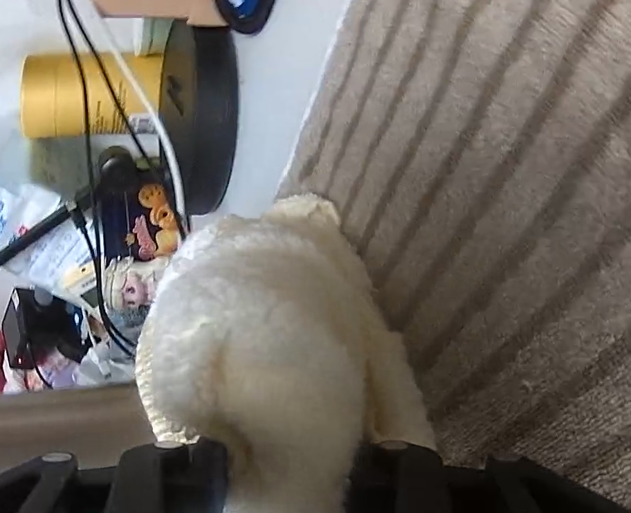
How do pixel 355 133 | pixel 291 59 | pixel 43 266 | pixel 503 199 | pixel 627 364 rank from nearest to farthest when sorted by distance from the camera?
pixel 627 364 < pixel 503 199 < pixel 355 133 < pixel 291 59 < pixel 43 266

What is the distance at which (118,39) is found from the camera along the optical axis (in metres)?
0.455

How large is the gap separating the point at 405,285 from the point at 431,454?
8.0 cm

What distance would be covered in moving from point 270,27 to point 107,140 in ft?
0.921

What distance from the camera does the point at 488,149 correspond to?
0.416ft

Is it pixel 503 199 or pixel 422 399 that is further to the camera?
pixel 422 399

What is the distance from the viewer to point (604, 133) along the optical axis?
0.307 ft

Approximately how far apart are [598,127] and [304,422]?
0.282 feet

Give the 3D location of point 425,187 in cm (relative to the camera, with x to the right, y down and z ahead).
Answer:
(3.3, -2.1, 15.2)

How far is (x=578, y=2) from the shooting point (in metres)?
0.093

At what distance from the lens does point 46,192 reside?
15.24 inches

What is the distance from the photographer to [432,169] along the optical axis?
5.85 inches

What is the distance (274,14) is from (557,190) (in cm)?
20.7

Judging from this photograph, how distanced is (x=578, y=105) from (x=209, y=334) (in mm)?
93

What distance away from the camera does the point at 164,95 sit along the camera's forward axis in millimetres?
413

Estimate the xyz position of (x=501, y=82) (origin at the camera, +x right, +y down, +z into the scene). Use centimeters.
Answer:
(4.7, -4.4, 11.9)

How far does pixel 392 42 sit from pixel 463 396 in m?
0.114

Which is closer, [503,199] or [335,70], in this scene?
[503,199]

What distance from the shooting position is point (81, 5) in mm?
426

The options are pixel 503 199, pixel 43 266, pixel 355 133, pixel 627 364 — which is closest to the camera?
pixel 627 364

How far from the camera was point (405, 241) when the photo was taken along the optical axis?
0.164 m

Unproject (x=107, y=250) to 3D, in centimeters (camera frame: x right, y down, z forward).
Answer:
(-18.0, -0.7, 42.4)

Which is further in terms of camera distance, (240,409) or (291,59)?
(291,59)
